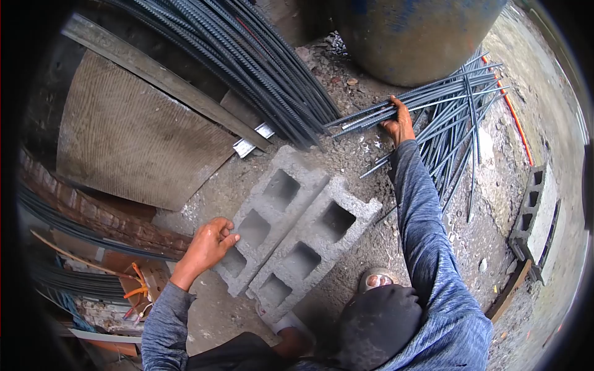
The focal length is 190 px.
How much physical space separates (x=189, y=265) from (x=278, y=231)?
0.665ft

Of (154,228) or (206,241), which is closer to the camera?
(206,241)

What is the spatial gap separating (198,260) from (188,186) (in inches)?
15.64

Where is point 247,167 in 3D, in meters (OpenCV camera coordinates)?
(-0.199, -0.063, 0.613)

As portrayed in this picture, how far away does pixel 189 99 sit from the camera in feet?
1.00

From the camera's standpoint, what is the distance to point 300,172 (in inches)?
15.70

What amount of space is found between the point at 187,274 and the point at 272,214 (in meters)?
0.22

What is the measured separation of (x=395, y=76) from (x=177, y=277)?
74.8 cm

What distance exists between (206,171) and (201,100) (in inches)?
12.42

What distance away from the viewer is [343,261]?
0.55 metres

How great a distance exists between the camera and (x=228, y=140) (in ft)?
1.75

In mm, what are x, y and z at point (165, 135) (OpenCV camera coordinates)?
(-377, -137, 391)

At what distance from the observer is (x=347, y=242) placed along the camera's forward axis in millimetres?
372

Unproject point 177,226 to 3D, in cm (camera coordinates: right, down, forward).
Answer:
(-54.5, 16.7, 65.1)

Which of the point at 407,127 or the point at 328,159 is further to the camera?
the point at 328,159

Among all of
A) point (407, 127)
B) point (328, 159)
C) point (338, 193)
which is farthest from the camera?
point (328, 159)

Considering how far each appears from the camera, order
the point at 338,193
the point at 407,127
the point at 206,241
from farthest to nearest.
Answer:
the point at 407,127
the point at 338,193
the point at 206,241

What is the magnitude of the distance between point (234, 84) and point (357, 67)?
1.419ft

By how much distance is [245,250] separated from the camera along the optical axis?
40.9 cm

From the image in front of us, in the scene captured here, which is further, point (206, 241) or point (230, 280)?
point (230, 280)

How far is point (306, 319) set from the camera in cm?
54.2

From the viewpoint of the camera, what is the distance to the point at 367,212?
0.37 meters

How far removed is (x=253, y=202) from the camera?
0.42m
